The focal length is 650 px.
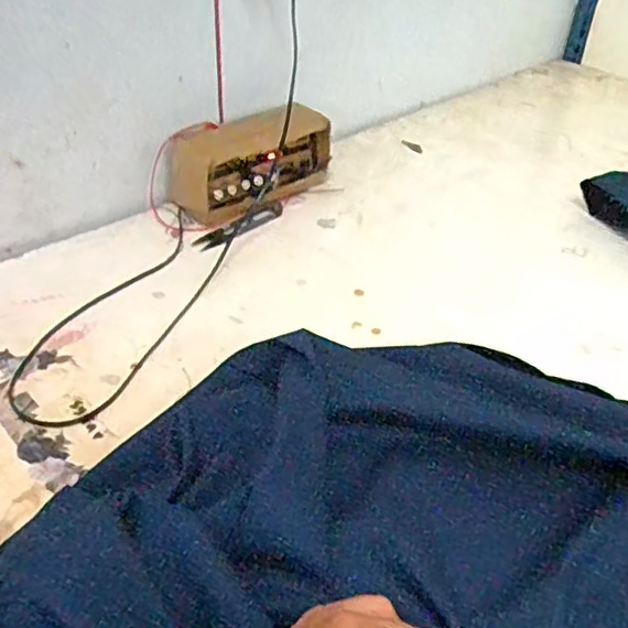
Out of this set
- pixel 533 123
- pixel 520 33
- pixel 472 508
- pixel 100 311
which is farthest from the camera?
pixel 520 33

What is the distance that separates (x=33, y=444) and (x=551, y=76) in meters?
0.977

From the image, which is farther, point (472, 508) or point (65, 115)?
point (65, 115)

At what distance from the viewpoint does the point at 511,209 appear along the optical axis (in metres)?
0.749

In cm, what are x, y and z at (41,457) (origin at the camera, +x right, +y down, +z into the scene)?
(-19.4, 10.2, 46.3)

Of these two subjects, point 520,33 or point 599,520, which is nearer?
point 599,520

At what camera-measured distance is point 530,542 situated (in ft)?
1.327

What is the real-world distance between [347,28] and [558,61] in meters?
0.497

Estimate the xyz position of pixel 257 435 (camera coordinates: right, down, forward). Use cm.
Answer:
(-3.7, 8.0, 42.9)

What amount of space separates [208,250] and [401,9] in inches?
17.95

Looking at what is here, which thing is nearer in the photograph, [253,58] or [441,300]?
[441,300]

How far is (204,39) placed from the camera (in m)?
0.677

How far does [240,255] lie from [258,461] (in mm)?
288

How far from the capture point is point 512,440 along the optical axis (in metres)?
0.456

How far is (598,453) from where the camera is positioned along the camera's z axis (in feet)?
1.485

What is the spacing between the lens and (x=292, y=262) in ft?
2.135

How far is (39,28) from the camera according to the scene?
57.7 centimetres

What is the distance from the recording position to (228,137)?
69.4 cm

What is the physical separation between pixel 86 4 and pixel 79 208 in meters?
0.195

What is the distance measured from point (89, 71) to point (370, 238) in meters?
0.324

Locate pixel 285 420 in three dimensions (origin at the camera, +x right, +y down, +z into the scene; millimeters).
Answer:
(-19, 72, 441)

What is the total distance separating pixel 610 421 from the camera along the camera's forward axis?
18.63 inches

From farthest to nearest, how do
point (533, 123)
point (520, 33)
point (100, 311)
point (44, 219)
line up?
point (520, 33)
point (533, 123)
point (44, 219)
point (100, 311)
